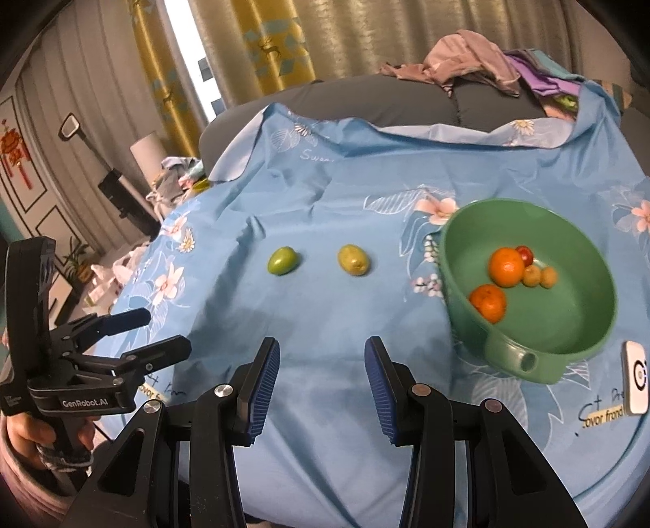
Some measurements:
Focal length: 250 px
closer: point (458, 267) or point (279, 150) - point (458, 267)
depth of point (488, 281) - 9.5 inches
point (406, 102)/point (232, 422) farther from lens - point (406, 102)
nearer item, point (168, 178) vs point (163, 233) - point (163, 233)
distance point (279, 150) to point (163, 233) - 13.8 inches
